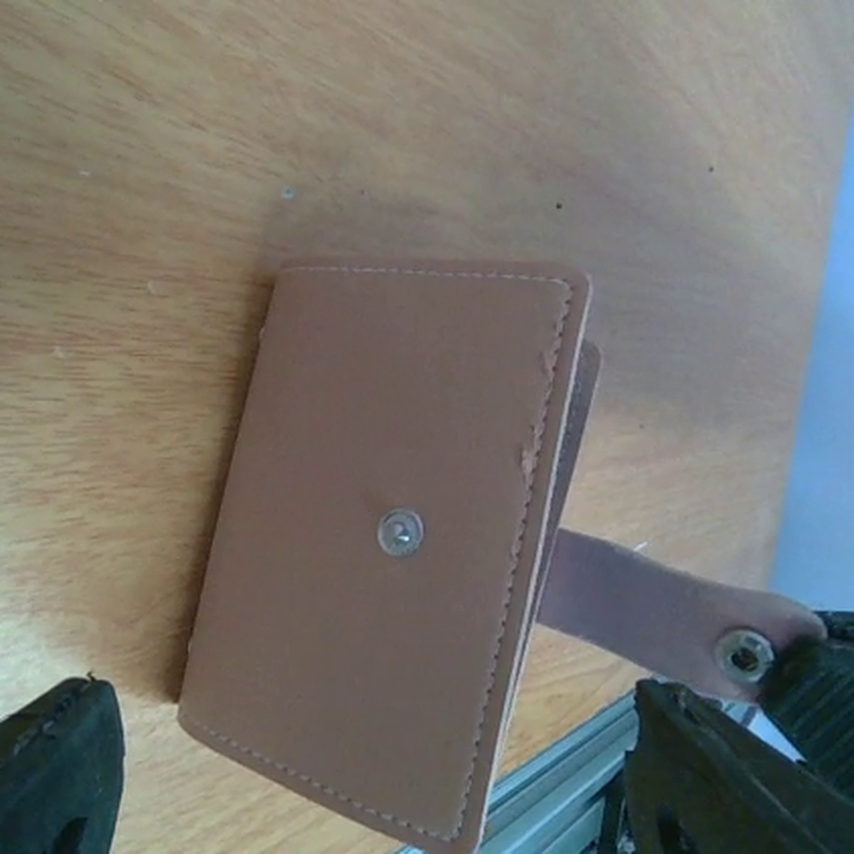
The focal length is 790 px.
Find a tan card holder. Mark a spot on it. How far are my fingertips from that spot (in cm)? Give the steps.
Where the fingertips would meet: pixel (373, 724), depth ~ 9.5 cm
Tan card holder: pixel (411, 423), depth ~ 15.4 cm
Forward = object depth - fingertip depth = 15.4 - 9.5 = 5.9 cm
Right of the fingertips ~ 0.8 cm
Down from the fingertips ~ -3.8 cm
Straight-line distance = sqrt(forward**2 + right**2 + down**2) = sqrt(5.9**2 + 0.8**2 + (-3.8)**2) = 7.1 cm
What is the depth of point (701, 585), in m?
0.136
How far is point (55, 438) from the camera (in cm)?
14.7
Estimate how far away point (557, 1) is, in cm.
26.2
